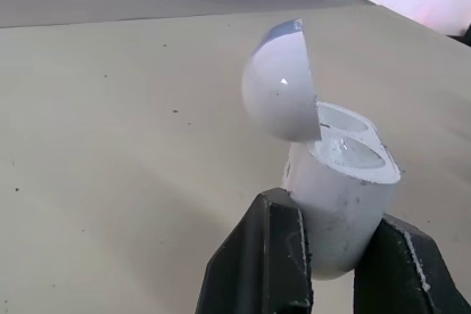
(1) Need depth of the lid near (279, 93) from the camera. (in inches)
Solution: The depth is 3.0 inches.
(2) Figure out the length of the lid near (279, 93). (in inches)
Solution: around 0.8 inches
